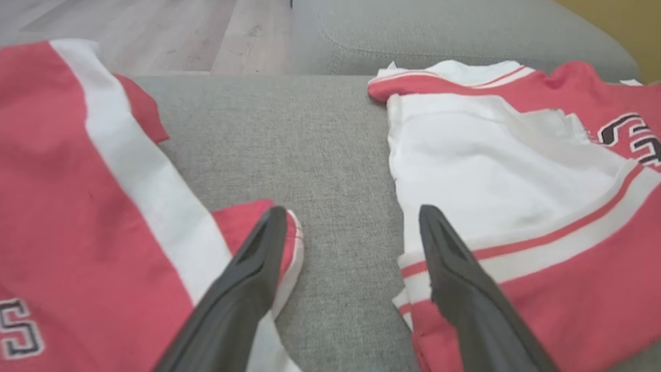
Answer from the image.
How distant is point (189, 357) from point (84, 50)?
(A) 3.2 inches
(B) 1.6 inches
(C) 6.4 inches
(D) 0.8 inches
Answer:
C
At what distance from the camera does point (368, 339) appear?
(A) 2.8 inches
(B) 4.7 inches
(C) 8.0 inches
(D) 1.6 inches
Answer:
B
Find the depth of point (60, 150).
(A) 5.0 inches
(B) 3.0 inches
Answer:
A
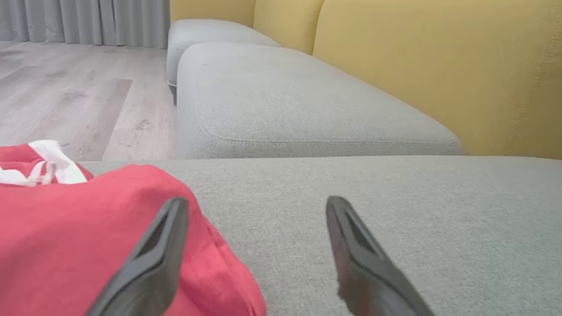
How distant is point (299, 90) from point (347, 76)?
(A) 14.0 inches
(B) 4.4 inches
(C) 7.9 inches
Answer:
A
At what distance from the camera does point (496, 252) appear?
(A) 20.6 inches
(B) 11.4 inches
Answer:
B
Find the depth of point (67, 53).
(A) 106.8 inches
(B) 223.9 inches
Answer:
A
